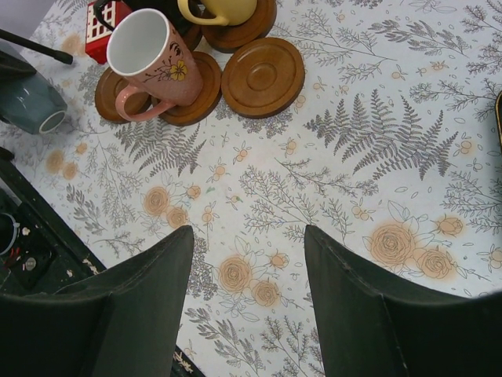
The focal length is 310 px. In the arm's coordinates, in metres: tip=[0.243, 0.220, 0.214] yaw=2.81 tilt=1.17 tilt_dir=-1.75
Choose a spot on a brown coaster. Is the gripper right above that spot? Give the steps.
Brown coaster: pixel (263, 75)
Spot straight below the gripper: (311, 256)
Offset right in the picture ≈ -0.047 m
Offset up in the picture ≈ 0.227 m
Picture right, in the arm's axes = (cos(yaw), sin(yaw)) = (cos(2.81), sin(2.81)) = (-0.946, 0.326)
Picture up, in the arm's axes = (-sin(yaw), cos(yaw)) = (-0.326, -0.946)
Move = offset right * picture right + offset up * picture up = -0.047 * (-0.946, 0.326) + 0.227 * (-0.326, -0.946) = (-0.030, -0.230) m
Target = tip + move = (0.243, 0.220) + (-0.030, -0.230) = (0.213, -0.010) m
Distance to move = sqrt((-0.030)^2 + (-0.230)^2) = 0.232 m
Lined up (within 0.02 m)? 0.232 >= 0.02, so no
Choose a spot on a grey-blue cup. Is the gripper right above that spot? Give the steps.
Grey-blue cup: pixel (32, 105)
Spot straight below the gripper: (311, 256)
Offset right in the picture ≈ -0.350 m
Offset up in the picture ≈ 0.201 m
Picture right, in the arm's axes = (cos(yaw), sin(yaw)) = (cos(2.81), sin(2.81)) = (-0.946, 0.326)
Picture up, in the arm's axes = (-sin(yaw), cos(yaw)) = (-0.326, -0.946)
Move = offset right * picture right + offset up * picture up = -0.350 * (-0.946, 0.326) + 0.201 * (-0.326, -0.946) = (0.266, -0.304) m
Target = tip + move = (0.243, 0.220) + (0.266, -0.304) = (0.509, -0.084) m
Distance to move = sqrt(0.266^2 + (-0.304)^2) = 0.404 m
Lined up (within 0.02 m)? 0.404 >= 0.02, so no
